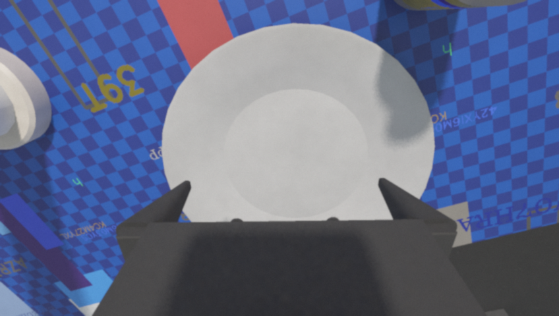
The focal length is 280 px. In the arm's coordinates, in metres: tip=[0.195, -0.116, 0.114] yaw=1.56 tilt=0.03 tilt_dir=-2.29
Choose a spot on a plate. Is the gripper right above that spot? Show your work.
Plate: pixel (296, 128)
Spot straight below the gripper: (286, 116)
Gap right in the picture ≈ 0.009 m
Gap up in the picture ≈ -0.012 m
Picture right, in the arm's axes = (cos(yaw), sin(yaw)) = (cos(1.56), sin(1.56)) = (0.011, 1.000)
Picture up, in the arm's axes = (-sin(yaw), cos(yaw)) = (-1.000, 0.011)
Move = gap right × picture right + gap up × picture up = 0.009 × (0.011, 1.000) + (-0.012) × (-1.000, 0.011) = (0.012, 0.009) m
Target = tip + move = (0.195, -0.116) + (0.012, 0.009) = (0.207, -0.107) m
Distance to move = √(0.012² + 0.009²) = 0.015 m
Lined up (within 0.02 m)? 0.015 < 0.02, so yes
